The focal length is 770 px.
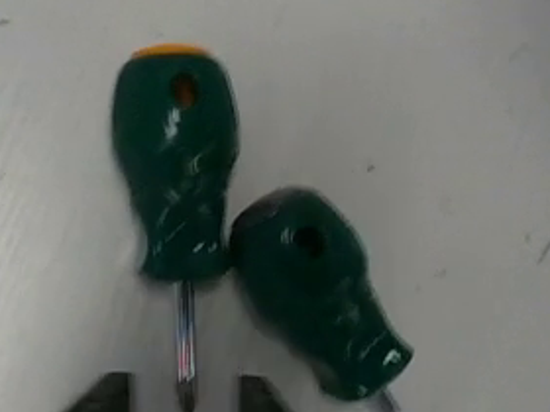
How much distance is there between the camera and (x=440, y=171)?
0.249m

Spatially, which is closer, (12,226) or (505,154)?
(12,226)

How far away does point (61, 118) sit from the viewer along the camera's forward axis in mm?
216

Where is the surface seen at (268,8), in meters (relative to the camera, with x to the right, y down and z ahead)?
(-0.003, -0.058, 0.239)

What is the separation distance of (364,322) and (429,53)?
0.095m

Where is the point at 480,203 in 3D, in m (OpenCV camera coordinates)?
(0.064, 0.000, 0.251)

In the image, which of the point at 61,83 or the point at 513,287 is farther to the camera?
the point at 513,287

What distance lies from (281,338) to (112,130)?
77mm

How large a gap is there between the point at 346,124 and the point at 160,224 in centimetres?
7.4

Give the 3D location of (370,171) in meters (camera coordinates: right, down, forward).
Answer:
(0.029, -0.010, 0.241)

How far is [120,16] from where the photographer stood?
0.225 meters

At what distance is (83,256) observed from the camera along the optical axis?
0.693ft

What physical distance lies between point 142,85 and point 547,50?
0.469 ft

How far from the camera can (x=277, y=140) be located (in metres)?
0.234

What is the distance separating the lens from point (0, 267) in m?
0.204

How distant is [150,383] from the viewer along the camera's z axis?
21.1 centimetres

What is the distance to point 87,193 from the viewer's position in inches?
8.44

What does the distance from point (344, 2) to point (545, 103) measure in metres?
0.074

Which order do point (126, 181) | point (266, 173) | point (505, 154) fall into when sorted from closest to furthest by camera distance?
point (126, 181) → point (266, 173) → point (505, 154)

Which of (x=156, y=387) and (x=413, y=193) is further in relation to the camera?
(x=413, y=193)

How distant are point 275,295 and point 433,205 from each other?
0.234 feet

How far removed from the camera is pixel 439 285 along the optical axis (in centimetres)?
24.3

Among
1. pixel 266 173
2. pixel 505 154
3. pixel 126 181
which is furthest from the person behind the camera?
pixel 505 154
